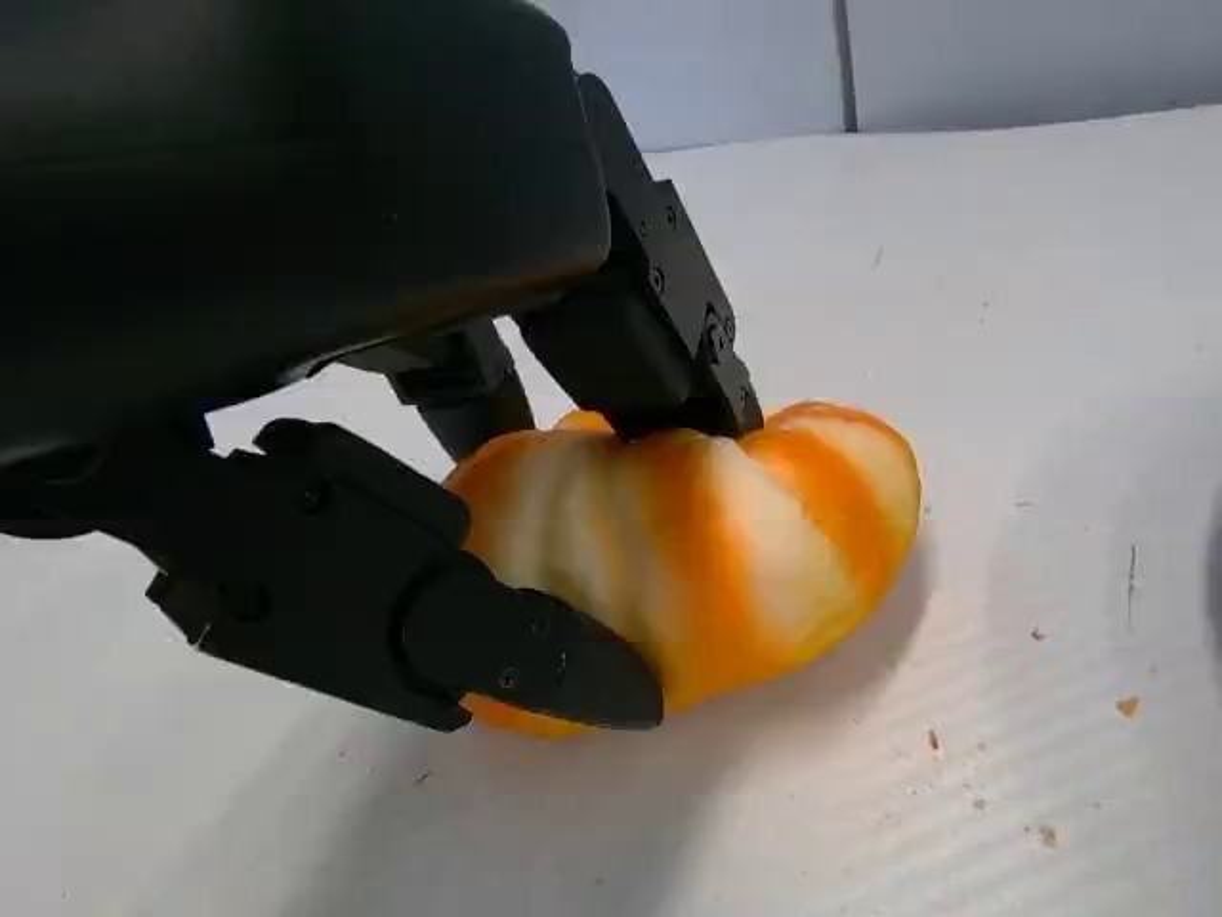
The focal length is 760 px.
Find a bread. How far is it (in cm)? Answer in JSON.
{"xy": [747, 553], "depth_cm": 13.4}
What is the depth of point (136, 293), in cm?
5.2
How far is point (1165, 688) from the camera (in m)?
0.14
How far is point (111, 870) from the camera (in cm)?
16.4
